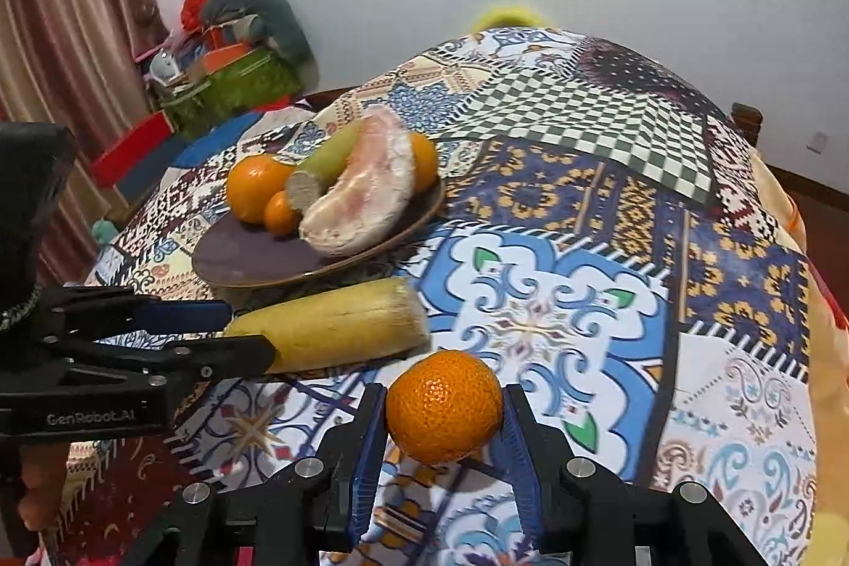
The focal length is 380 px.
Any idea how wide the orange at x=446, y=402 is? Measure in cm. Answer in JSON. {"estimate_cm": 3.5}
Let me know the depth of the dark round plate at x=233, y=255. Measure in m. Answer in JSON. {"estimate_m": 0.257}
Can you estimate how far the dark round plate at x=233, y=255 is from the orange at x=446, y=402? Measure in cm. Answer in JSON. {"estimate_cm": 23.0}
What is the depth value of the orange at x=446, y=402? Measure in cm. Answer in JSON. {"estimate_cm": 10.1}
